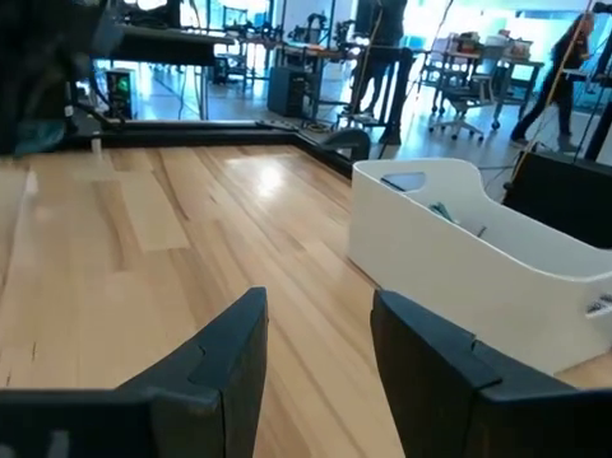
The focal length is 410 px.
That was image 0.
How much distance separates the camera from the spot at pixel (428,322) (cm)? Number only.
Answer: 8.5
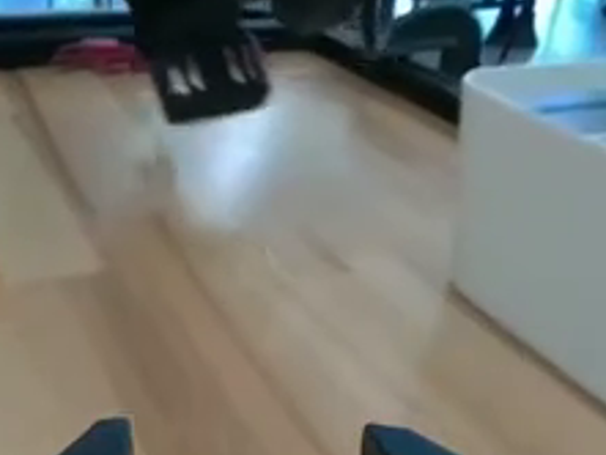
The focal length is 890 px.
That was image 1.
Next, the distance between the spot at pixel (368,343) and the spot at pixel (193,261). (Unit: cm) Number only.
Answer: 8.8
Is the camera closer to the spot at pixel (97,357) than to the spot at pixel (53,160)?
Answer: yes
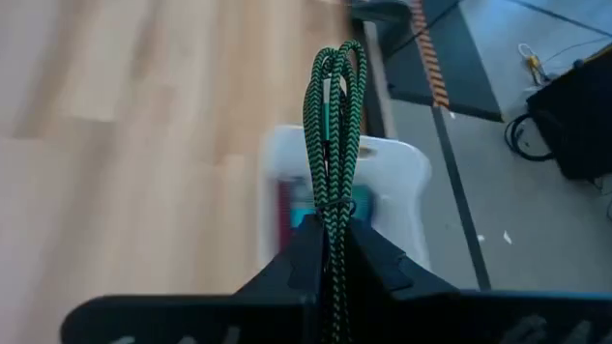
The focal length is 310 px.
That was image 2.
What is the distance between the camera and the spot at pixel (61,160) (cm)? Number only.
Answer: 25.5
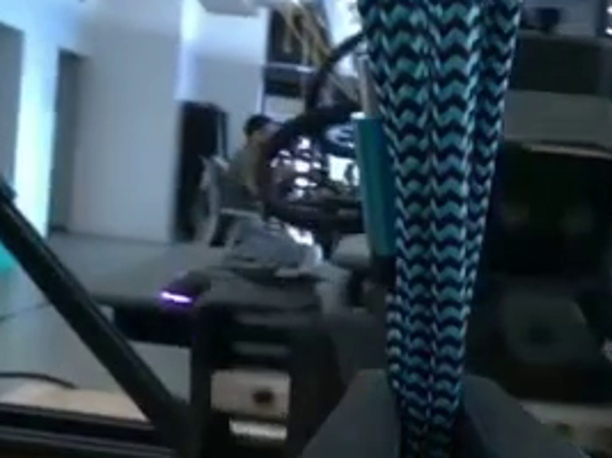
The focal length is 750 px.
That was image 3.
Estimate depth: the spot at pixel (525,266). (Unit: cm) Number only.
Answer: 22.6
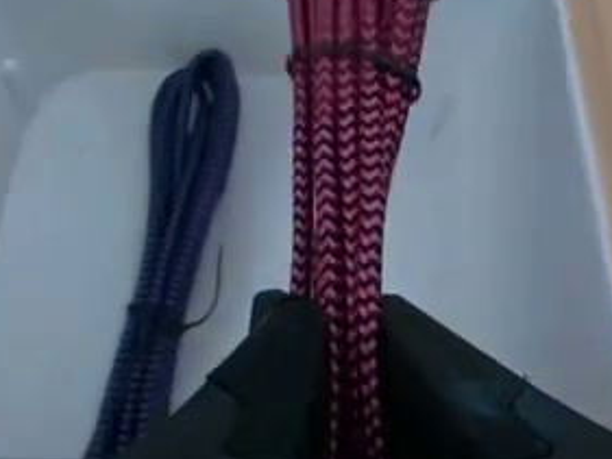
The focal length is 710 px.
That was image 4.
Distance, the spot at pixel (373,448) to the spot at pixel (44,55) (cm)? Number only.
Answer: 15.2
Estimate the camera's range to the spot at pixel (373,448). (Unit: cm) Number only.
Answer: 9.2
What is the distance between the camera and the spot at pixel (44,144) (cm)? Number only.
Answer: 19.5
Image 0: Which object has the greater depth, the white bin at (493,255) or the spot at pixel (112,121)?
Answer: spot at pixel (112,121)
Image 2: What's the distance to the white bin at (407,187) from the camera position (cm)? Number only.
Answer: 29.7
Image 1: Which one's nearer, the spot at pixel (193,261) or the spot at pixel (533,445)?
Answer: spot at pixel (533,445)
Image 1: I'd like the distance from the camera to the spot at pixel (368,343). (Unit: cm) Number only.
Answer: 33.1
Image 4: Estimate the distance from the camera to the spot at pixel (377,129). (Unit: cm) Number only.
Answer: 10.2
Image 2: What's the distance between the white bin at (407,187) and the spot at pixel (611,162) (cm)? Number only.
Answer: 191.3
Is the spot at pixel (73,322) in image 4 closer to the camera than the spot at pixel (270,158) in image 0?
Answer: yes
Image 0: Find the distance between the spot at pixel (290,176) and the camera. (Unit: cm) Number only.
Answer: 57.2
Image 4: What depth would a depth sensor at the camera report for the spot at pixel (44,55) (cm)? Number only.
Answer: 19.4
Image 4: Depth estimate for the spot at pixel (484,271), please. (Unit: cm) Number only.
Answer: 18.8
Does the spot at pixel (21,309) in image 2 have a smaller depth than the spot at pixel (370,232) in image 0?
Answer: yes
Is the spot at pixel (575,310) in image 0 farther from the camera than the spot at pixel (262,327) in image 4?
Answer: yes
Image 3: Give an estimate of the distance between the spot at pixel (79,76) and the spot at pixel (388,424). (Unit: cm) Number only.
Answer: 546.1
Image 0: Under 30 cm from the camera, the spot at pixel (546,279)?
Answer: yes
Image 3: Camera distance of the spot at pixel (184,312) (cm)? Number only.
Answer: 88.7
